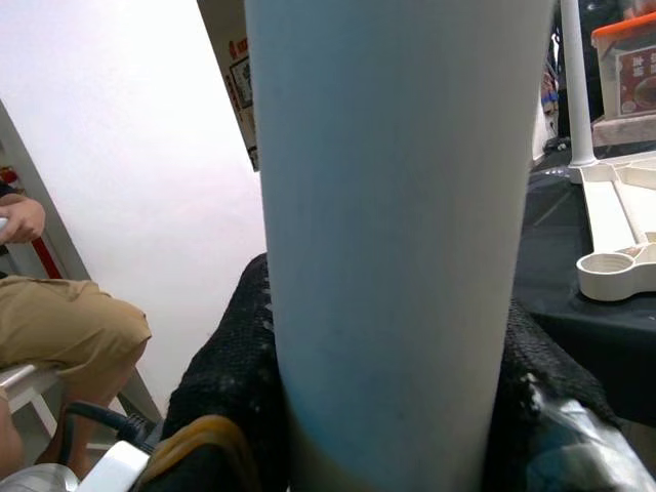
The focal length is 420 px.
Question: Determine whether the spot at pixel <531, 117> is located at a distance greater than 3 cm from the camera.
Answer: yes

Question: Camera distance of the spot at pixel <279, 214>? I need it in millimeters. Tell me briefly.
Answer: The spot at pixel <279, 214> lies at roughly 56 mm from the camera.

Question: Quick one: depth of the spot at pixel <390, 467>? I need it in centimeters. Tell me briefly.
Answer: The camera is separated from the spot at pixel <390, 467> by 5.5 cm.

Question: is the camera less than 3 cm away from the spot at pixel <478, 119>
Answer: no

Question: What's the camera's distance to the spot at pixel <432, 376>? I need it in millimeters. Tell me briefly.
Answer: The distance between the lens and the spot at pixel <432, 376> is 53 mm.

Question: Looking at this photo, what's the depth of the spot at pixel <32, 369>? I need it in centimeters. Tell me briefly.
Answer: In this image, the depth of the spot at pixel <32, 369> is roughly 92.7 cm.

